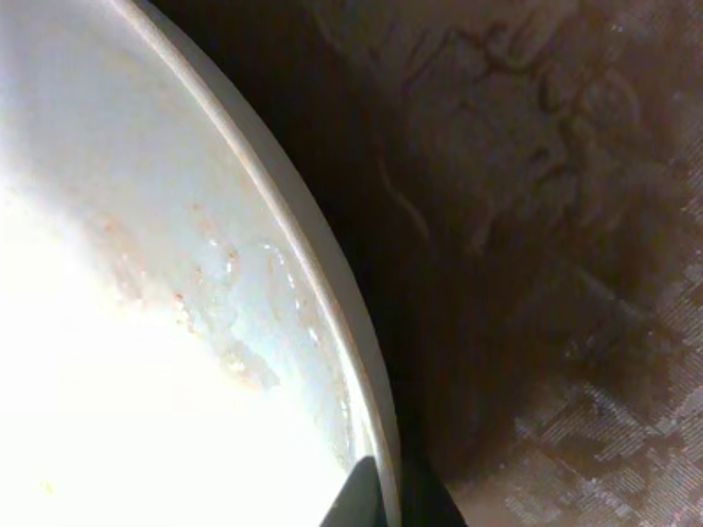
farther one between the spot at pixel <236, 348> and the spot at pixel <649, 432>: The spot at pixel <236, 348>
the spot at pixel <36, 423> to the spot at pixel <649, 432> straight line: 136 millimetres
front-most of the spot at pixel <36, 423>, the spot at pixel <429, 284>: The spot at pixel <429, 284>
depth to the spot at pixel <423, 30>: 77 millimetres
